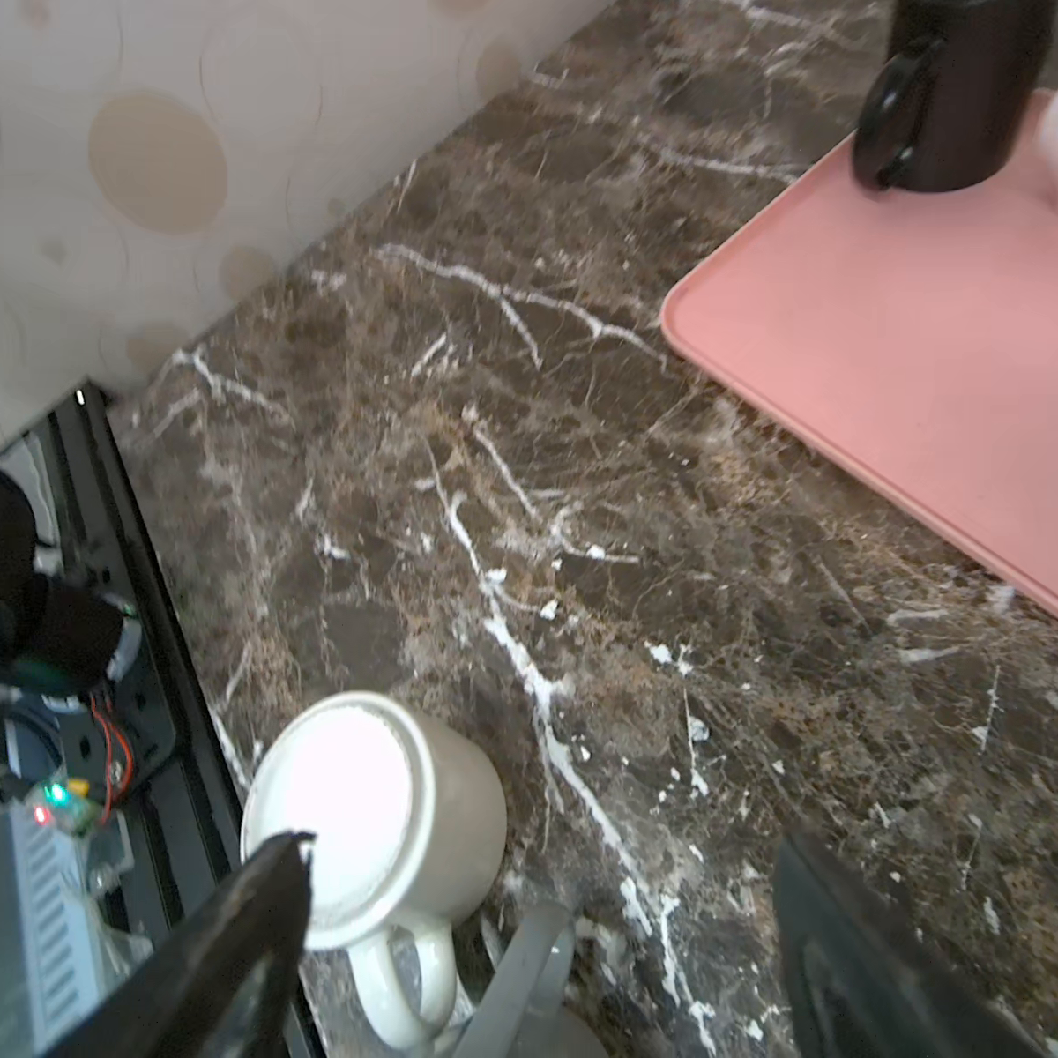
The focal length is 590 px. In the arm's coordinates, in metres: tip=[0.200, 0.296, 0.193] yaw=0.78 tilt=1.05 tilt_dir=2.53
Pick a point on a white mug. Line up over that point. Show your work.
White mug: pixel (370, 805)
Going straight down, the gripper lands at: (663, 893)
Error right in the image ≈ -0.093 m
Error up in the image ≈ 0.026 m
Image right, in the arm's axes = (cos(yaw), sin(yaw)) = (cos(0.78), sin(0.78)) = (0.711, 0.703)
Image up, in the arm's axes = (-sin(yaw), cos(yaw)) = (-0.703, 0.711)
Move = error right · image right + error up · image up = -0.093 · (0.711, 0.703) + 0.026 · (-0.703, 0.711) = (-0.084, -0.047) m
Goal = tip + move = (0.200, 0.296) + (-0.084, -0.047) = (0.116, 0.249) m
Distance to move = √((-0.084)² + (-0.047)²) = 0.096 m
Lined up to begin with (within 0.02 m)? 0.096 ≥ 0.02, so no
